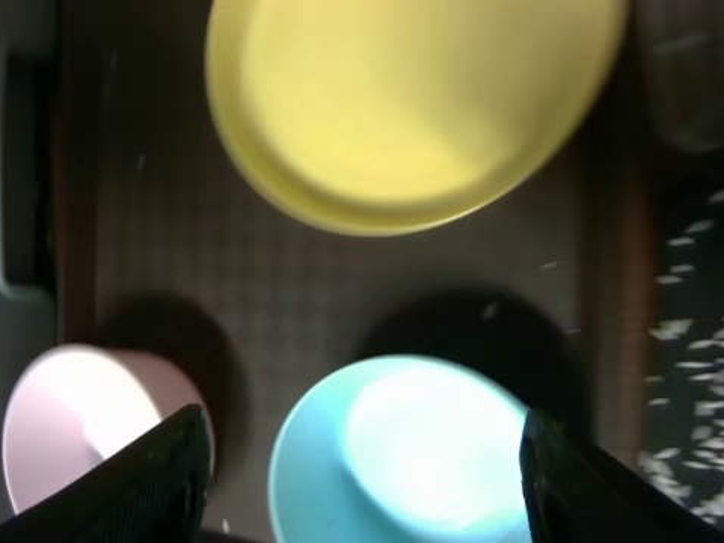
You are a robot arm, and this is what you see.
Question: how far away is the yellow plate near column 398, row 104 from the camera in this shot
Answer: 22.8 cm

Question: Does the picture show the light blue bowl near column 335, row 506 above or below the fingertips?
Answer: below

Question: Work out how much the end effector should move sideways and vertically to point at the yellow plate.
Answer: 1.7 cm right; 4.6 cm up

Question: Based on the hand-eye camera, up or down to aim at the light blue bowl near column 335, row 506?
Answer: down

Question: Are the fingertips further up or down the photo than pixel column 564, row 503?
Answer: up

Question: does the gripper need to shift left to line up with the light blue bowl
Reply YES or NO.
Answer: YES

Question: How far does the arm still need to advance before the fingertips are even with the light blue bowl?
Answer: 8.8 cm

